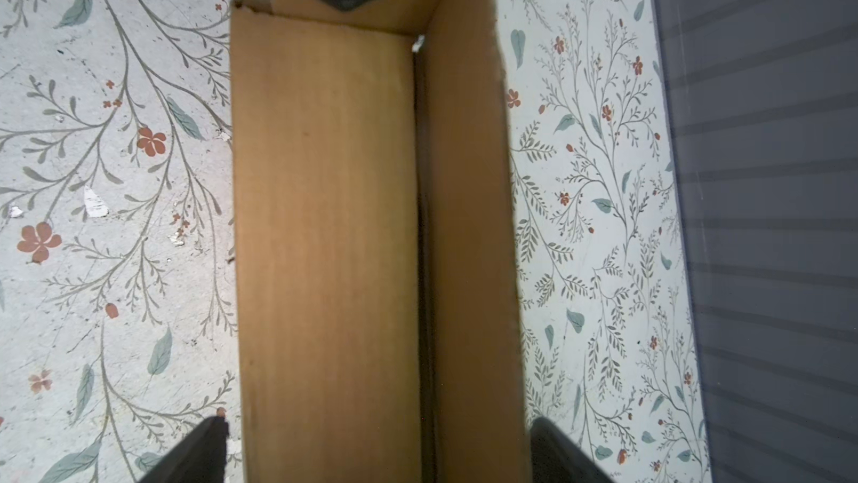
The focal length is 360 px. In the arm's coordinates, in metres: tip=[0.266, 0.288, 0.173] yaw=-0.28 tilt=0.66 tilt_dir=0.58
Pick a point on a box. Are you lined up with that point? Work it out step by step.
Box: pixel (328, 251)
Going straight down, the gripper lands at: (371, 426)
Error right in the picture ≈ -0.014 m
Error up in the picture ≈ 0.047 m
Picture right, in the arm's axes = (cos(yaw), sin(yaw)) = (cos(-0.28), sin(-0.28)) = (0.961, -0.276)
Picture up, in the arm's axes = (-sin(yaw), cos(yaw)) = (0.276, 0.961)
Move = error right * picture right + error up * picture up = -0.014 * (0.961, -0.276) + 0.047 * (0.276, 0.961) = (0.000, 0.049) m
Target = tip + move = (0.266, 0.288) + (0.000, 0.049) = (0.266, 0.337) m
Distance to move = sqrt(0.000^2 + 0.049^2) = 0.049 m
Lined up (within 0.02 m)? 0.049 >= 0.02, so no
